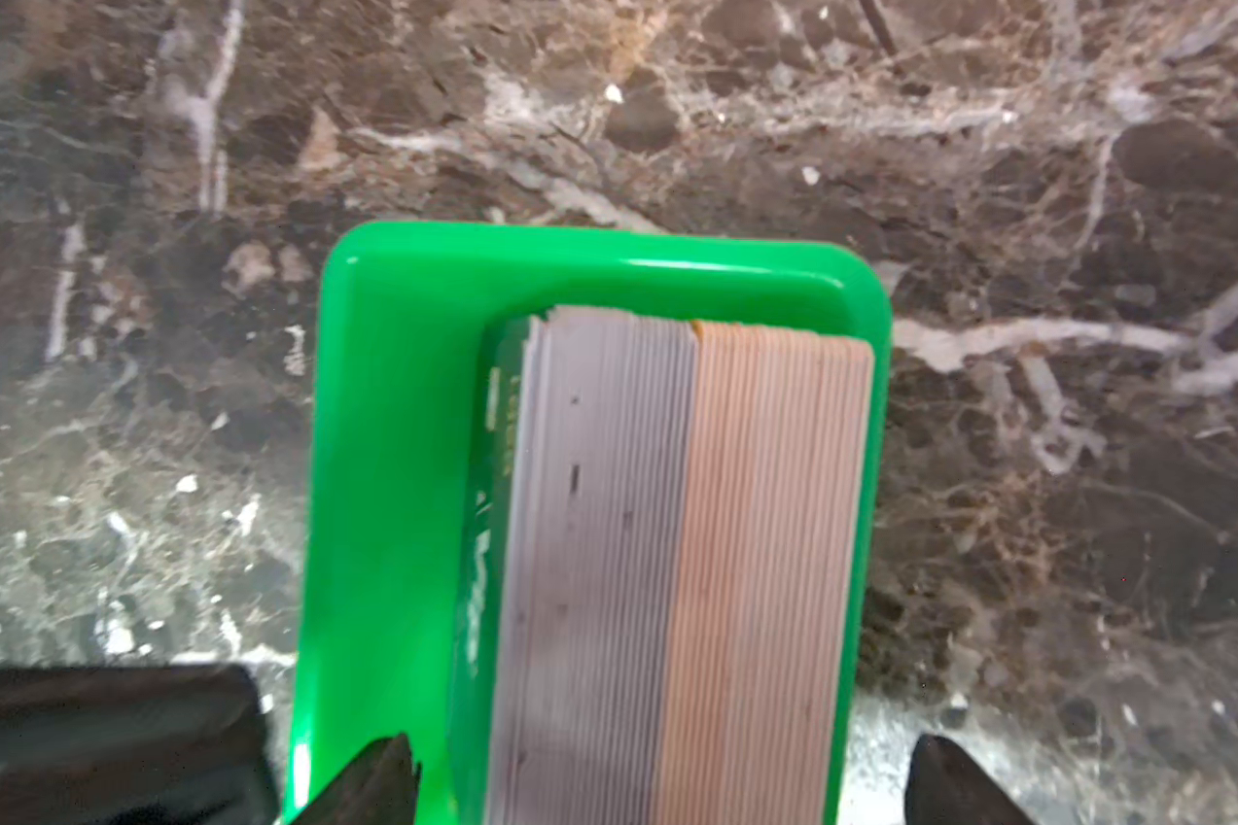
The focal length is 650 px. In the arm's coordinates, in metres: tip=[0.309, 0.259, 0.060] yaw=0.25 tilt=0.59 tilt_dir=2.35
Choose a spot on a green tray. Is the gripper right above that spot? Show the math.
Green tray: at (424, 284)
Going straight down, the gripper lands at: (649, 770)
Gap right in the picture ≈ -0.046 m
Gap up in the picture ≈ 0.072 m
Picture right, in the arm's axes = (cos(yaw), sin(yaw)) = (cos(0.25), sin(0.25)) = (0.969, 0.247)
Picture up, in the arm's axes = (-sin(yaw), cos(yaw)) = (-0.247, 0.969)
Move = gap right × picture right + gap up × picture up = -0.046 × (0.969, 0.247) + 0.072 × (-0.247, 0.969) = (-0.062, 0.058) m
Goal = tip + move = (0.309, 0.259) + (-0.062, 0.058) = (0.247, 0.317) m
Length of the move = √((-0.062)² + 0.058²) = 0.085 m
Lined up (within 0.02 m)? 0.085 ≥ 0.02, so no
